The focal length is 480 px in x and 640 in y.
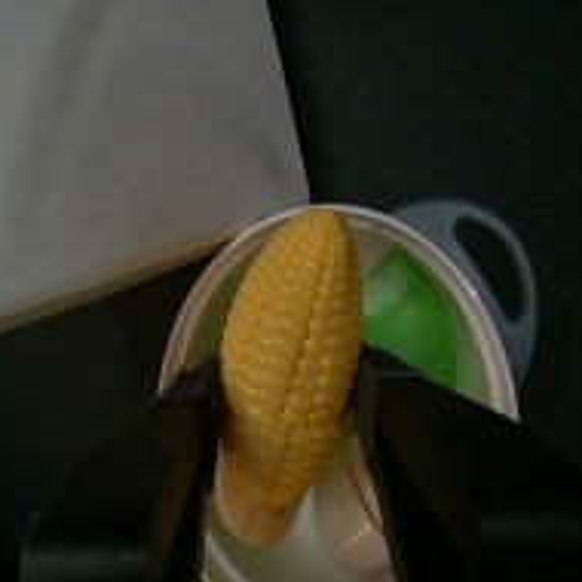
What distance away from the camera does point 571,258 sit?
0.196 metres

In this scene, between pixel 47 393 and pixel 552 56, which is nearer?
pixel 552 56

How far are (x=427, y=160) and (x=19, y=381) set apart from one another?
221mm

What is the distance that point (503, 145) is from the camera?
0.646 ft

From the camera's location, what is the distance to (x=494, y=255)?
0.201 meters

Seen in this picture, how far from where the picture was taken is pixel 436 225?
0.667 feet

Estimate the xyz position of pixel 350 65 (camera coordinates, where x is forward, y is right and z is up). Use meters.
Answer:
(0.205, 0.025, 0.070)

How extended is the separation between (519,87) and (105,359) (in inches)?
8.13

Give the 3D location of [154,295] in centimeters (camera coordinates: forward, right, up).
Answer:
(23.0, -6.6, -0.2)

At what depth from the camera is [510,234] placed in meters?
0.199

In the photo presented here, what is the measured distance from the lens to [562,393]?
0.657 feet

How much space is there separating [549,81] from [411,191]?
0.193 ft

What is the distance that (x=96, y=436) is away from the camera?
0.242 meters

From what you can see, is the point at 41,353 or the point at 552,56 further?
the point at 41,353

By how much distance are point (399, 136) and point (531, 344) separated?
83mm

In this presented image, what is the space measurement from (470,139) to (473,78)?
18 mm

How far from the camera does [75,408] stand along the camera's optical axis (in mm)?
243

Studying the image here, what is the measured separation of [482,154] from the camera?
198 millimetres

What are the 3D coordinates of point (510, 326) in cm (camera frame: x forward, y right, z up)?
(20.1, 8.9, -1.1)

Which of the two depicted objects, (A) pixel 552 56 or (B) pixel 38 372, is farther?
(B) pixel 38 372

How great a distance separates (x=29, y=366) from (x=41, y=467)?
4.2 cm
